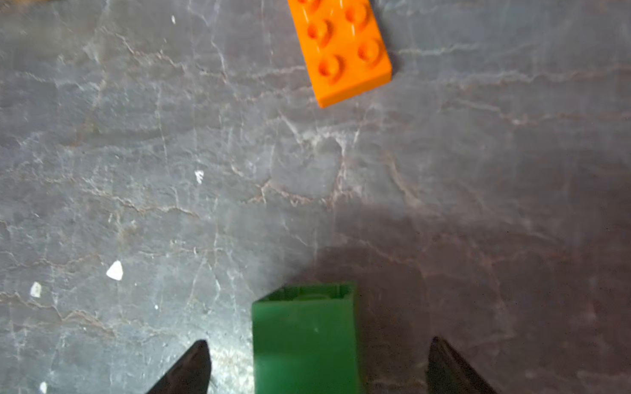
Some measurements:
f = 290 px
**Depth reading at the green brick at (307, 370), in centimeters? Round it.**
Approx. 8 cm

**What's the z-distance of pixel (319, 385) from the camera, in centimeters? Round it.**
Approx. 8 cm

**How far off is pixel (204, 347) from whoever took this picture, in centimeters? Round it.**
Approx. 9 cm

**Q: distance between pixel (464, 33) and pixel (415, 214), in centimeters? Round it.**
Approx. 7 cm

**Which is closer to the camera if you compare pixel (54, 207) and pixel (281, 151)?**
Pixel (281, 151)

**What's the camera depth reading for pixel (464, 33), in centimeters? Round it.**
Approx. 12 cm

